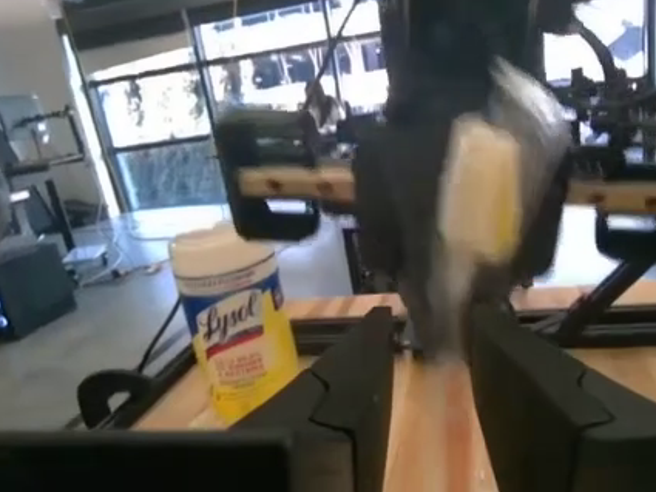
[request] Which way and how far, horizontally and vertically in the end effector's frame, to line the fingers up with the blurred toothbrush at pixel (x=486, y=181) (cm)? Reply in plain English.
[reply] The alignment correction needed for the blurred toothbrush at pixel (x=486, y=181) in the gripper's frame is 1.2 centimeters to the right and 2.8 centimeters up.
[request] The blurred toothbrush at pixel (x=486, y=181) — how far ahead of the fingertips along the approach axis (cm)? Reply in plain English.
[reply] Along where the gripper points, the separation between its tips and the blurred toothbrush at pixel (x=486, y=181) is 1.3 centimeters.
